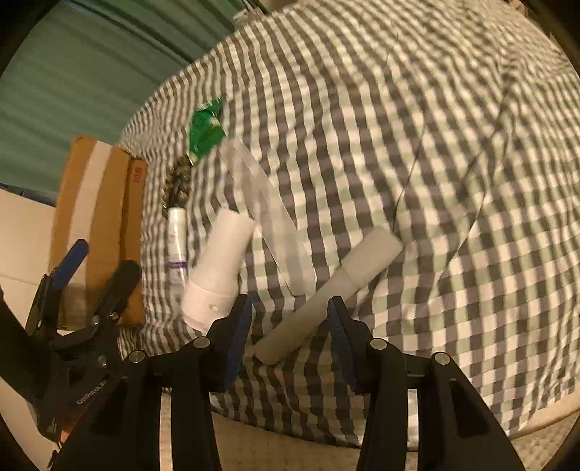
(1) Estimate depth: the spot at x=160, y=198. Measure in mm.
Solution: around 272 millimetres
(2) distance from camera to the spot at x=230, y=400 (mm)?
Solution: around 174 millimetres
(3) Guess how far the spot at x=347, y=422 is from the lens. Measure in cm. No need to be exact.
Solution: around 11 centimetres
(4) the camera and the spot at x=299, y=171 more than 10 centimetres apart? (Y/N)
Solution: Y
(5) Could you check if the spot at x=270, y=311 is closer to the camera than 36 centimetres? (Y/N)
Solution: Y
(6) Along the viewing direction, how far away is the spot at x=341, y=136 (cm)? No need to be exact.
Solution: around 15 centimetres
